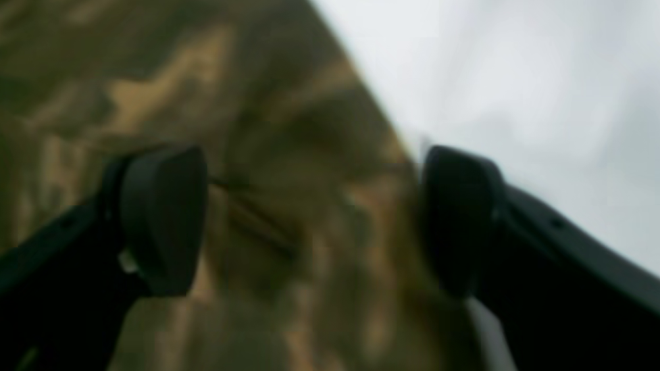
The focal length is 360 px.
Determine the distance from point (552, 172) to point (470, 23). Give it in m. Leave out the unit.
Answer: 0.055
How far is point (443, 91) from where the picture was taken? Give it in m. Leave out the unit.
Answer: 0.123
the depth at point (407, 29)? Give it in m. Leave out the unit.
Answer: 0.126
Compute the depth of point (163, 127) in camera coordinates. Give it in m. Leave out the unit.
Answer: 0.119
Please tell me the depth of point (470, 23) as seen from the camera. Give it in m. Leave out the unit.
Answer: 0.120
